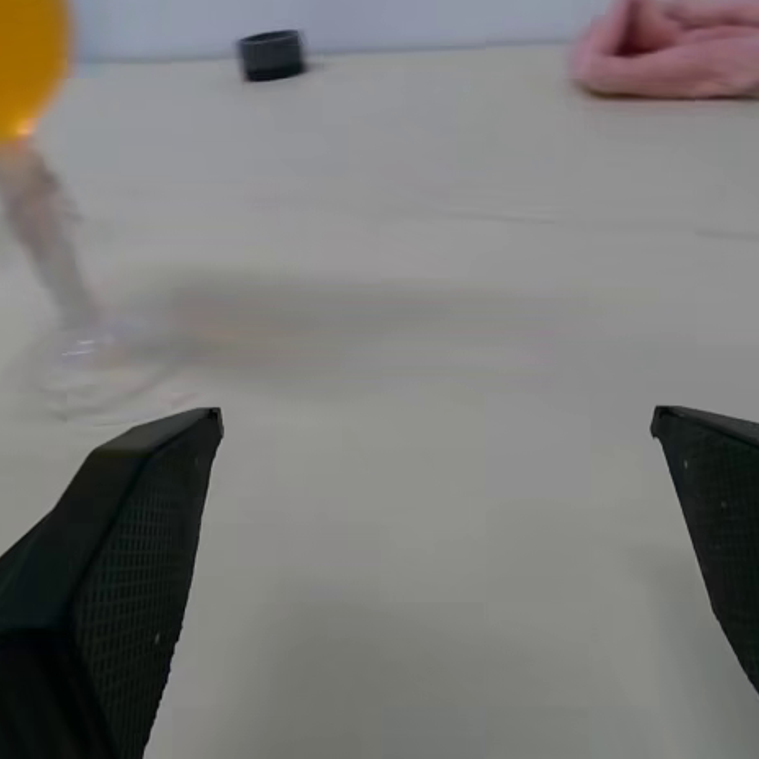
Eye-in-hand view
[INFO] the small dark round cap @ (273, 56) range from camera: 60.0 centimetres.
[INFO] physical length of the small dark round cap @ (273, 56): 5.9 centimetres.
